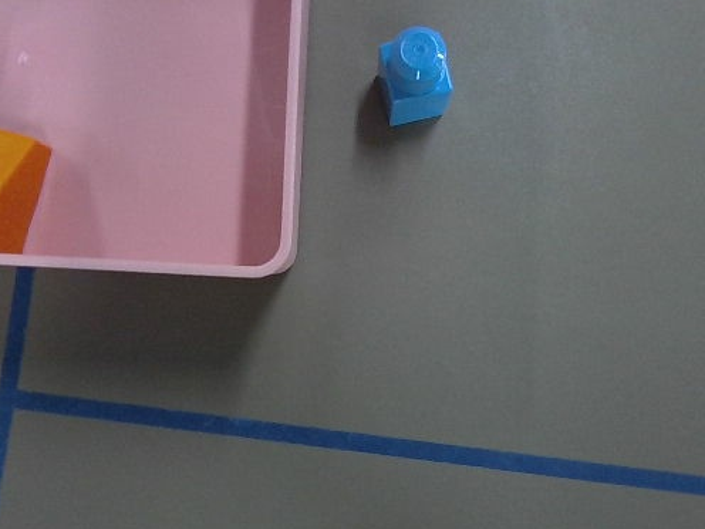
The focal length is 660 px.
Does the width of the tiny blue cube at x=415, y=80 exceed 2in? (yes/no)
No

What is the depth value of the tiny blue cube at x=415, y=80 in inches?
Roughly 12.4in

